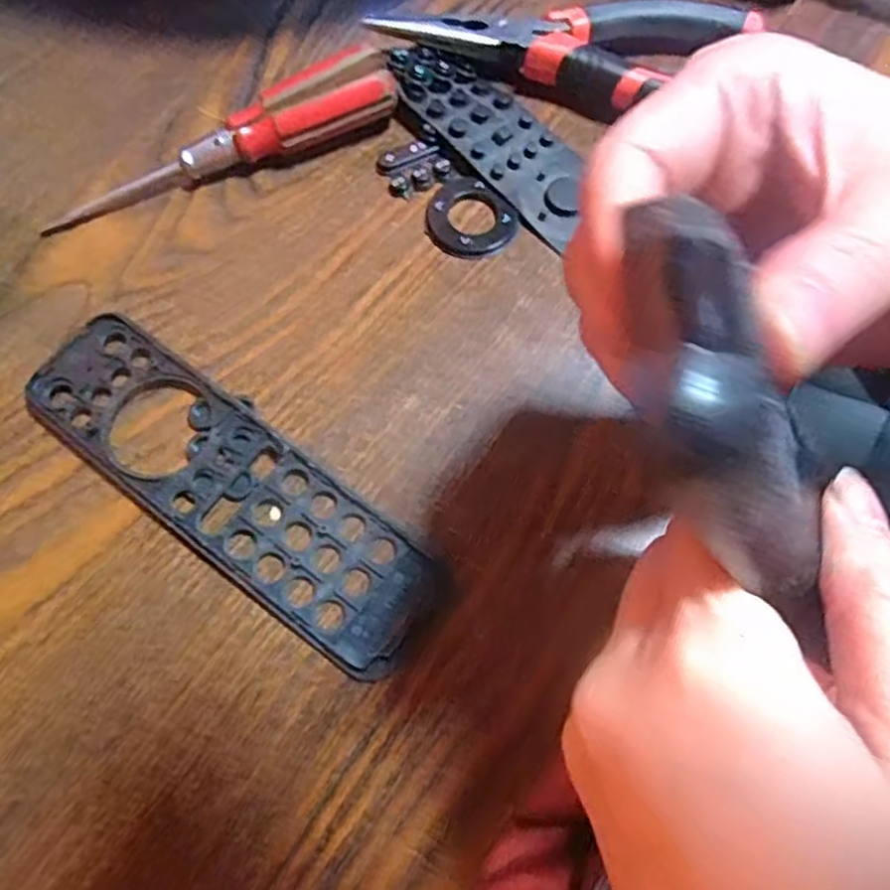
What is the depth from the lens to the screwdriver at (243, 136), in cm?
27.1
